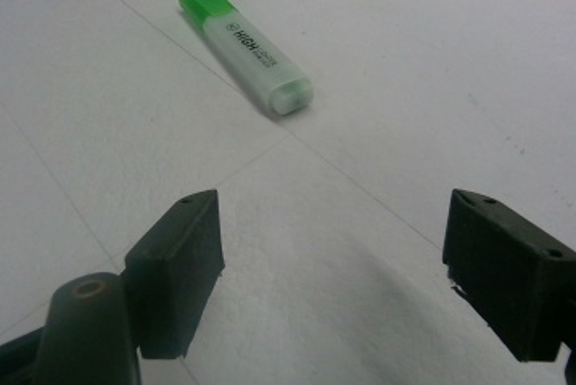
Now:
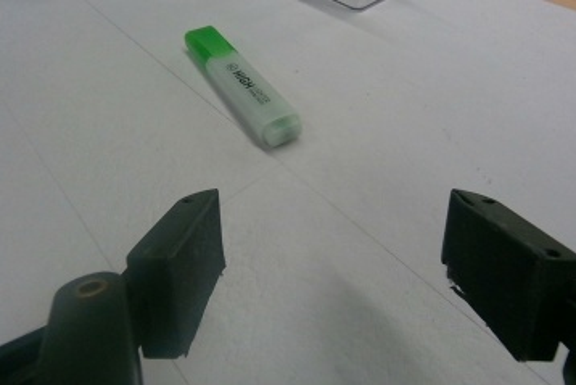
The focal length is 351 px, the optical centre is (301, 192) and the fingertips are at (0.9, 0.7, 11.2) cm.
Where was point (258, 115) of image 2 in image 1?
[264, 80]
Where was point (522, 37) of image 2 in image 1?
out of view
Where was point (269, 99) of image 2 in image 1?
[276, 61]
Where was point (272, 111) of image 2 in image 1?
[280, 76]
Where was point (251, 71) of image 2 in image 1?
[254, 32]
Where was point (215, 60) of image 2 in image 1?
[213, 20]
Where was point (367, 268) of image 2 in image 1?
[392, 248]
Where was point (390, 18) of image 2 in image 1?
out of view
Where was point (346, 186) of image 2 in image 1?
[365, 158]
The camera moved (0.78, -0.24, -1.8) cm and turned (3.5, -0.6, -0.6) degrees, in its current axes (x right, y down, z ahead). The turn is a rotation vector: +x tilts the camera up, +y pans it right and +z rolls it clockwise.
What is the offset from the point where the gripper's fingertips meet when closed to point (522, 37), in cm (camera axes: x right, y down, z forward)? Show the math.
Match in image 1: out of view, so can't triangulate
Depth by eye ≈ 27.1 cm
Right of the camera ≈ 17.2 cm
Down from the camera ≈ -12.1 cm
Offset = (right, down, depth) − fingertips = (17.2, -12.1, 27.1) − (0.9, 0.7, 11.2) = (16.3, -12.8, 15.9) cm
Between the fingers? no
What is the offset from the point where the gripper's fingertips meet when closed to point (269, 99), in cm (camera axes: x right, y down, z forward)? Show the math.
Match in image 1: (276, 61)
Lens distortion: small
Corrected for the turn = (276, 61) rotated by (-3.5, 0.6, 0.6) degrees = (281, 85)
Shift in y = 85 − 99 = -14 px
Pixels from centre = 85 − 192 = -107 px
Depth = (focal length × move down − pixels from centre × move ahead) ÷ shift = (351 × (-0.24) − (-107) × (-1.8)) ÷ (-14) = (-84.24 − 192.6) ÷ (-14) = -276.84 ÷ (-14) = 19.8 cm
Right of the camera = (x − centre x) × depth ÷ focal length = (269 − 301) × 19.8 ÷ 351 = -1.8 cm
Down from the camera = (y − centre y) × depth ÷ focal length = (99 − 192) × 19.8 ÷ 351 = -5.2 cm
Offset = (right, down, depth) − fingertips = (-1.8, -5.2, 19.8) − (0.9, 0.7, 11.2) = (-2.7, -5.9, 8.6) cm
Between the fingers? no
